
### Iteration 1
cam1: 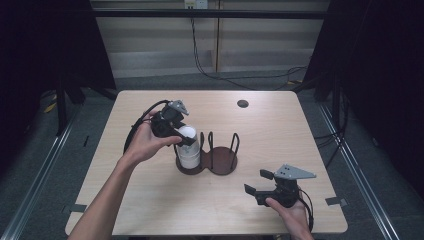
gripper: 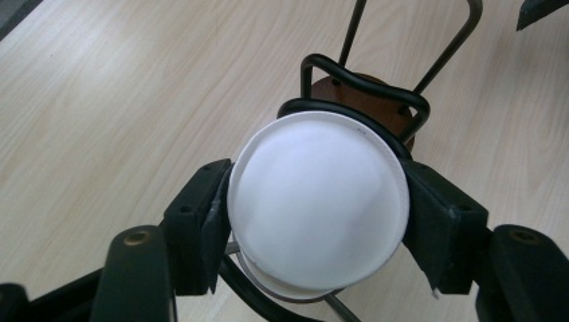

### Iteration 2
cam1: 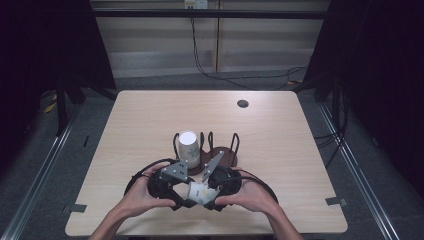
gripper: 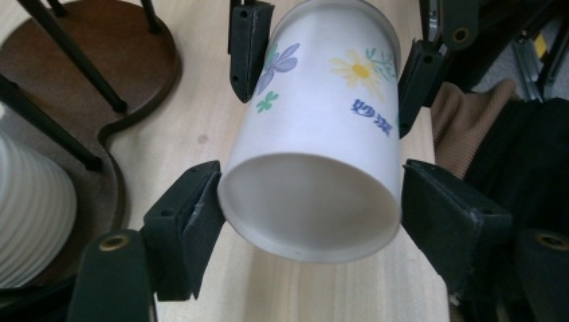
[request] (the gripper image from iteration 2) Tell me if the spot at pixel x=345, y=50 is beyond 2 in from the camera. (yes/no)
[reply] yes
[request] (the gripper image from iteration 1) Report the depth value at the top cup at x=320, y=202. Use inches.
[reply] It's roughly 3.2 in from the lens.
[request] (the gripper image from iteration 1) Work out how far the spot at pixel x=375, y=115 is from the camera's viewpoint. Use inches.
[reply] Maybe 10.2 in.
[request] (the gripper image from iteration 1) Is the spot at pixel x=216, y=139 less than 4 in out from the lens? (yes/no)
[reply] no
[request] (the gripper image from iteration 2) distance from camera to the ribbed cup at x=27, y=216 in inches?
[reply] 4.5 in or so.
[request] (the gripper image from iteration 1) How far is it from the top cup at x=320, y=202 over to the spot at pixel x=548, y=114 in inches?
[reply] Around 12.0 in.
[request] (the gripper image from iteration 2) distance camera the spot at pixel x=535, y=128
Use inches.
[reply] The depth is 9.6 in.
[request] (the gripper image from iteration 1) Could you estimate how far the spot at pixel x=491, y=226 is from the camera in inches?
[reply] The spot at pixel x=491, y=226 sits about 9.4 in away.
